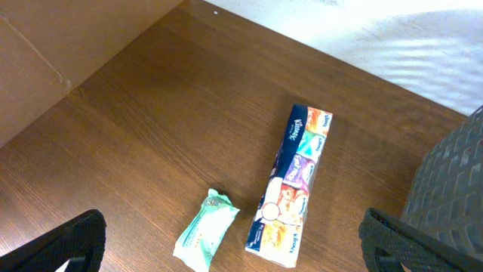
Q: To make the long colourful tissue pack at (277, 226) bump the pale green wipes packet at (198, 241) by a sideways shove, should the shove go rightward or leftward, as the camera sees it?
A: leftward
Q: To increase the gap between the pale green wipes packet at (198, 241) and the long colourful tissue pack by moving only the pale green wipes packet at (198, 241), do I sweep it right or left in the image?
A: left
